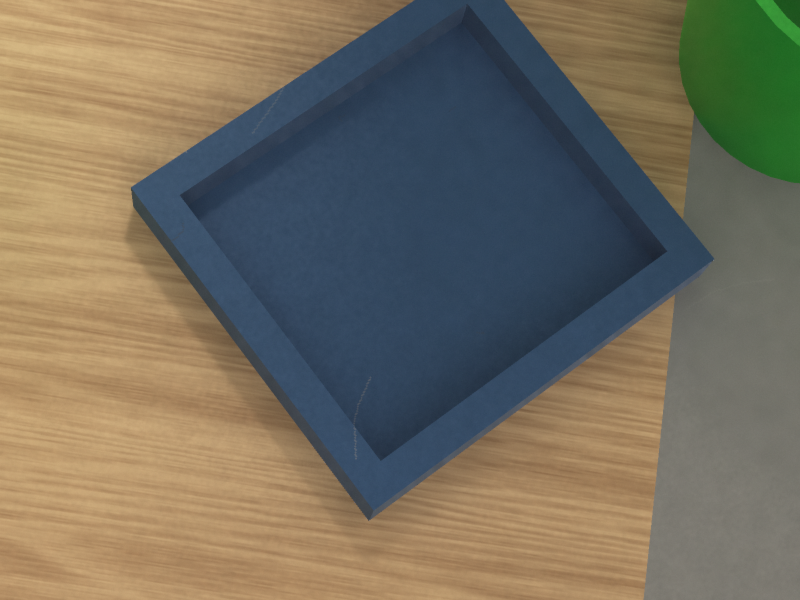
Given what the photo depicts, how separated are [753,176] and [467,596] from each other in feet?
0.41

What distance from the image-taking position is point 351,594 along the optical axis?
0.42 m

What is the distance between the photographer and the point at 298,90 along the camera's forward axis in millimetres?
434

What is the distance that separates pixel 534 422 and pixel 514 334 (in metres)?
0.02

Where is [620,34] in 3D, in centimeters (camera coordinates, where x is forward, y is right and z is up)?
(46.1, 5.5, 6.6)

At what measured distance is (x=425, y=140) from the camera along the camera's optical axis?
0.45m

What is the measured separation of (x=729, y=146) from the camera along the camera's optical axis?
0.45m

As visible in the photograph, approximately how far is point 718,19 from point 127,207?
143 mm

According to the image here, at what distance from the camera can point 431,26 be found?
17.40 inches

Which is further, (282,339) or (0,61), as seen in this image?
(0,61)

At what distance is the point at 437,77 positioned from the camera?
45.0 cm

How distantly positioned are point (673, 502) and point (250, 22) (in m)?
0.15

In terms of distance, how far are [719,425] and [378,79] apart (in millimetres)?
116

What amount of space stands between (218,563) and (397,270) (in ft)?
0.26

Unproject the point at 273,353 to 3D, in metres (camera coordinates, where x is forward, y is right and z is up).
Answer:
(0.416, -0.028, -0.012)

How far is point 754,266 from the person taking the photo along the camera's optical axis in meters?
0.45

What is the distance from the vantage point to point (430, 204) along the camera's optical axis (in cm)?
44.1

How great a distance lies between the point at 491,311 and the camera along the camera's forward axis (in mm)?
435

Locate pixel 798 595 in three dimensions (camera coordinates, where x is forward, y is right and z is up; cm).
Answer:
(42.6, 9.1, -6.8)
